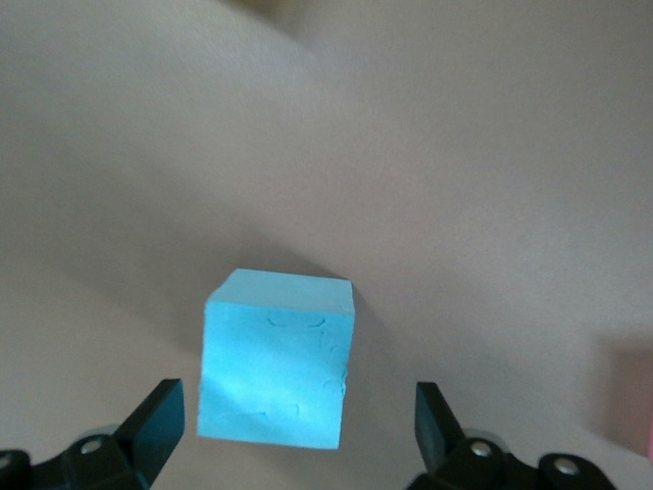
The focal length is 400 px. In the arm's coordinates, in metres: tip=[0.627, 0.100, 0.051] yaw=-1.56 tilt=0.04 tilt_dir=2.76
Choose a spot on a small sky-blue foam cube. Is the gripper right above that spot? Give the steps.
Small sky-blue foam cube: at (275, 360)
Where the gripper would land: (303, 390)
Offset right in the image ~ -0.010 m
Offset up in the image ~ 0.014 m
Image right, in the arm's axes = (cos(yaw), sin(yaw)) = (cos(-1.56), sin(-1.56)) = (0.011, -1.000)
Image up, in the arm's axes = (-sin(yaw), cos(yaw)) = (1.000, 0.011)
Move = offset right * image right + offset up * image up = -0.010 * (0.011, -1.000) + 0.014 * (1.000, 0.011) = (0.014, 0.010) m
Target = tip + move = (0.627, 0.100) + (0.014, 0.010) = (0.641, 0.110) m
Length of the move = sqrt(0.014**2 + 0.010**2) = 0.017 m
Lined up (within 0.02 m)? 0.017 < 0.02, so yes
